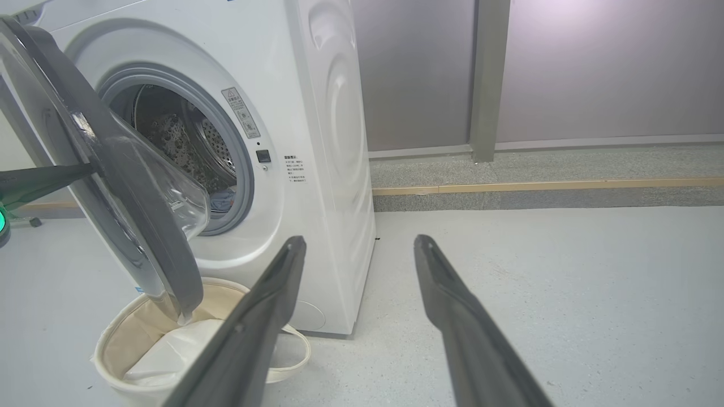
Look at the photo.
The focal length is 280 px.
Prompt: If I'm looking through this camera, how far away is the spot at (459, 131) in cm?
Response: 132.2

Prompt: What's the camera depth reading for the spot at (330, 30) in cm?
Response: 52.7

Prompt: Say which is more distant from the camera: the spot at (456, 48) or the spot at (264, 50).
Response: spot at (456, 48)

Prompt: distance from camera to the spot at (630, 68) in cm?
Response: 104.5

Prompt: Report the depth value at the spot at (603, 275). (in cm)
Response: 77.4

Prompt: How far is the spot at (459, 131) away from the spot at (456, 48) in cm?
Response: 35.5

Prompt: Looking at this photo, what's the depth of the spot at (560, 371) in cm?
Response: 56.4

